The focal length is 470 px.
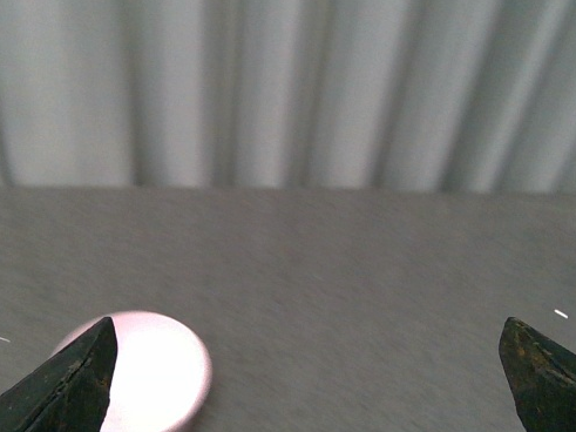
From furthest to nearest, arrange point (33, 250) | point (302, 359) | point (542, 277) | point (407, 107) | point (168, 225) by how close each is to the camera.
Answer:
point (407, 107) → point (542, 277) → point (168, 225) → point (33, 250) → point (302, 359)

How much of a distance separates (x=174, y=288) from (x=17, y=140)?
0.31 m

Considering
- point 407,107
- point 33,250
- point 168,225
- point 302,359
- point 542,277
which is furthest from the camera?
point 407,107

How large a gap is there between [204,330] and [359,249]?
0.760ft

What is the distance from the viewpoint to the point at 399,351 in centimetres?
45.9

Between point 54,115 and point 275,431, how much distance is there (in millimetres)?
462

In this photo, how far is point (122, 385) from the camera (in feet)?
1.18

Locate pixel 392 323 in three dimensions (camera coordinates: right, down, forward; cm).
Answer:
(10.8, 11.1, 48.8)

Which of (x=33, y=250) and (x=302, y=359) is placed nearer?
(x=302, y=359)

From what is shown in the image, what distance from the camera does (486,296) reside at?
54.9cm

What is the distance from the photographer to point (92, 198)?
0.56 metres

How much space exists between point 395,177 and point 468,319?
0.31 meters

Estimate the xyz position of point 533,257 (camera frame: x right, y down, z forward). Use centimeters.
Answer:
(32.1, 5.5, 62.8)

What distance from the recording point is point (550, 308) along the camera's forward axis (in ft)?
1.80

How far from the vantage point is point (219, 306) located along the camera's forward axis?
46.2cm

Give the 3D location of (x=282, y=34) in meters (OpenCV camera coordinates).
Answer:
(-0.008, -0.233, 0.604)

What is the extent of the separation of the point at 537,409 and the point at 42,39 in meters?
0.59

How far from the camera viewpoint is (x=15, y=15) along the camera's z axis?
0.49 meters

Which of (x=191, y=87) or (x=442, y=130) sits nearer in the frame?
(x=191, y=87)

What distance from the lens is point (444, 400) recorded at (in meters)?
0.42

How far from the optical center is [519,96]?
2.267 feet

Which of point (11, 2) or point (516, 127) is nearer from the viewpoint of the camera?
point (11, 2)

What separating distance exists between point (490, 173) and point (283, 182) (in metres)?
0.34
